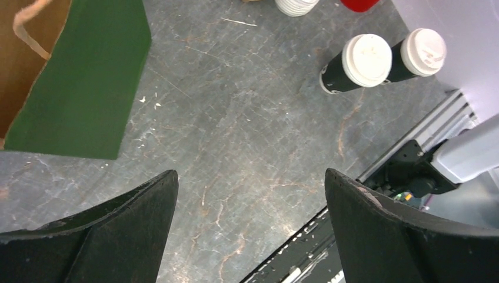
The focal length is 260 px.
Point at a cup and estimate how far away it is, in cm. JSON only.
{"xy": [358, 69], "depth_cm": 41.2}
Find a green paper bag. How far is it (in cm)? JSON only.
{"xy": [68, 94], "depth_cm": 19.3}
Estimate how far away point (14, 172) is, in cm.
36.3
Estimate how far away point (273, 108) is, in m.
0.488
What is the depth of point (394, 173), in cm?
51.4
